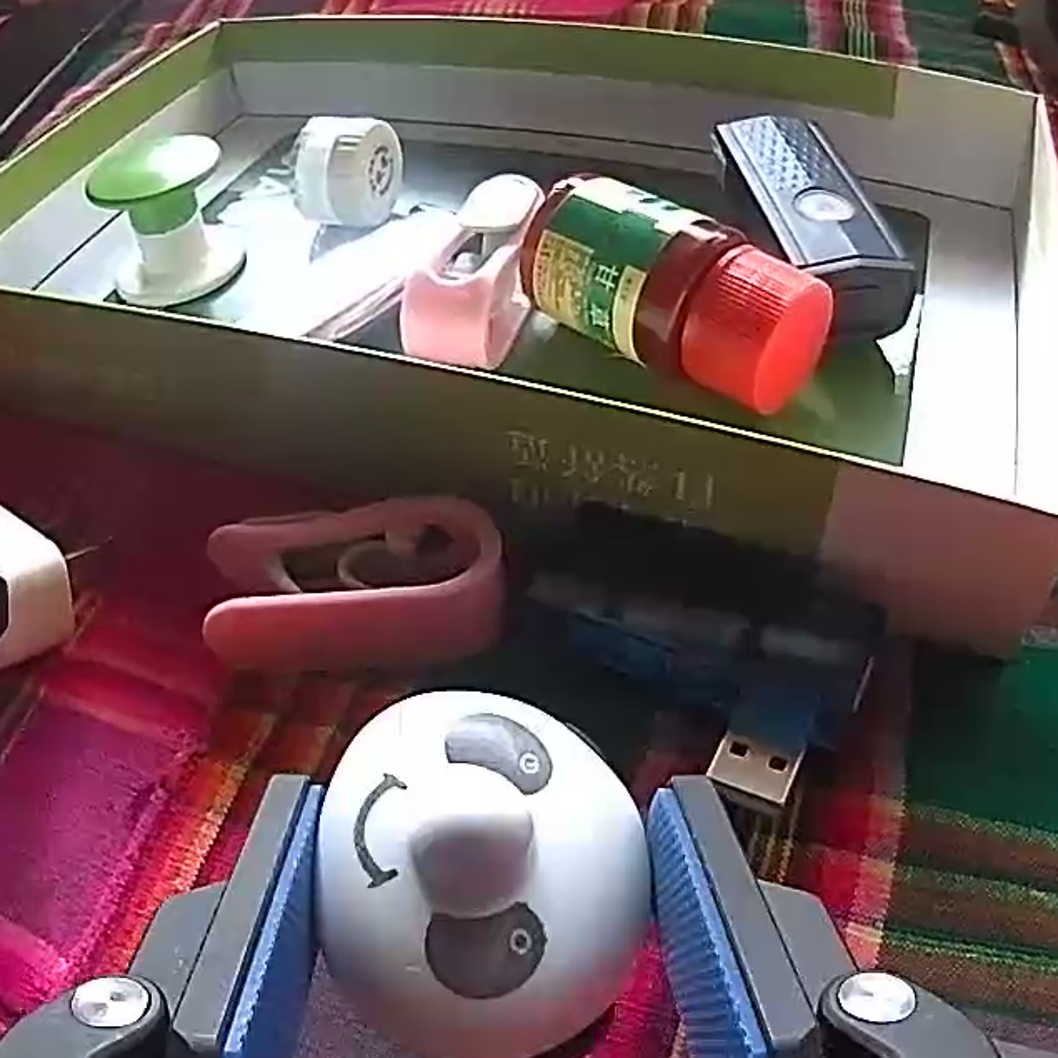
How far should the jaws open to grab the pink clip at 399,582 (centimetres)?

2.5 centimetres wide.

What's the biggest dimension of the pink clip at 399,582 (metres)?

I'd put the pink clip at 399,582 at 0.044 metres.

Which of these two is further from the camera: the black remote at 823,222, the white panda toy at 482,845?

The black remote is more distant.

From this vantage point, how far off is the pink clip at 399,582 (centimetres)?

16.3 centimetres, roughly.

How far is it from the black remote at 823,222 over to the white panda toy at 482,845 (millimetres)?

Estimated: 153 millimetres.

